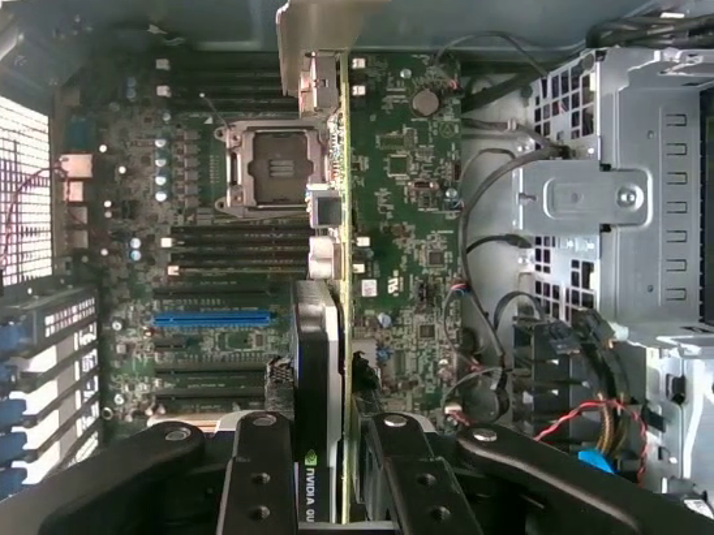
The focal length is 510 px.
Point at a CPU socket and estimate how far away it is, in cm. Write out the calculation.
Location: (274, 154)
Edges: (270, 120), (270, 215)
Size in the image = 215 - 120 = 95 px
True size: about 7.4 cm
Distance = focal length * true size / size in the image = 510 * 7.4 / 95 = 39.7 cm
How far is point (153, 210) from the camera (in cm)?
39.9
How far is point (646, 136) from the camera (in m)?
0.329
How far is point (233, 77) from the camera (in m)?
0.397
